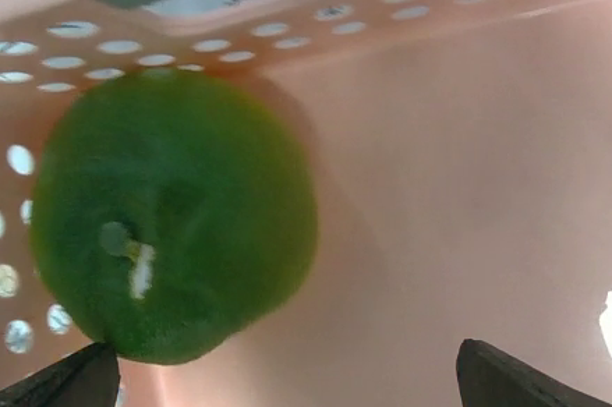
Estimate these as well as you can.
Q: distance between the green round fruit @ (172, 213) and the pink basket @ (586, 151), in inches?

Around 4.2 in, point to point.

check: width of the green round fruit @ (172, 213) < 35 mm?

no

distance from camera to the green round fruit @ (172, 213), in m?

Roughly 0.131 m.

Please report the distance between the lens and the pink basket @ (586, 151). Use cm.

It's roughly 15.4 cm from the lens.

